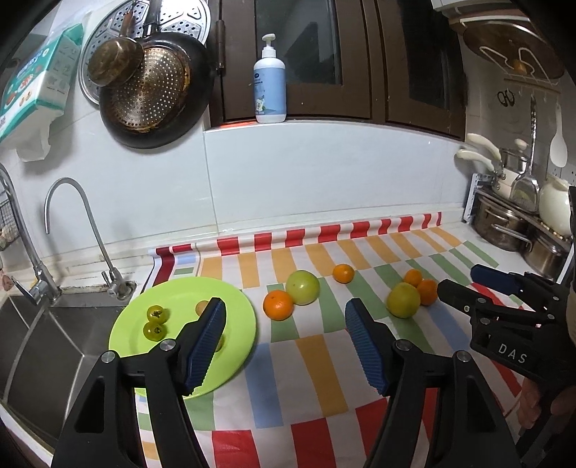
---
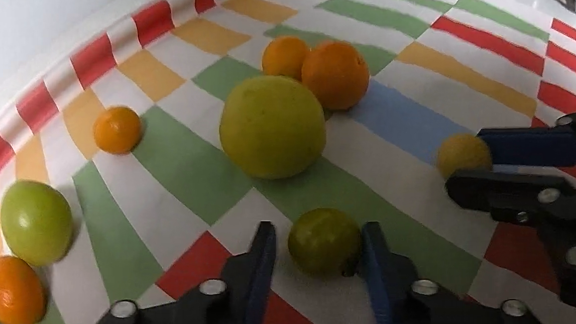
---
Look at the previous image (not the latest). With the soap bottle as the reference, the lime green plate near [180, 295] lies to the left in the picture.
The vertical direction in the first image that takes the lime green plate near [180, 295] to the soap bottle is up.
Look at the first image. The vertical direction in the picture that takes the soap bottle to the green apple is down.
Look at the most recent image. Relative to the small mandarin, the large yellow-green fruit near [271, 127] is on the right in the image.
